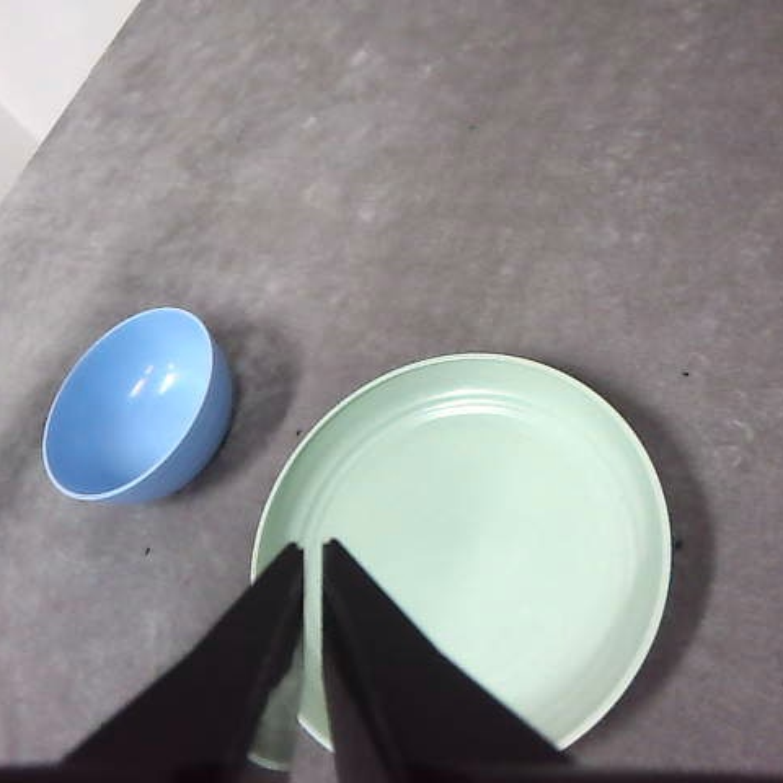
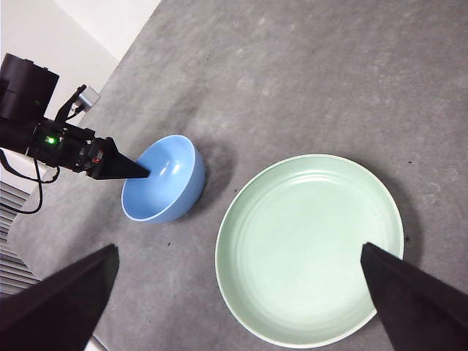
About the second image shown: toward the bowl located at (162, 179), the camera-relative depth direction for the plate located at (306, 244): farther
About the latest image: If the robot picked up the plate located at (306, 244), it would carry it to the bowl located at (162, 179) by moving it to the left in the frame.
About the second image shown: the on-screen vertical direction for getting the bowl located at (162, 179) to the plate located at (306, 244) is down
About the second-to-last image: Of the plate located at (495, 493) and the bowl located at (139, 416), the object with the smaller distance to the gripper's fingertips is the plate.
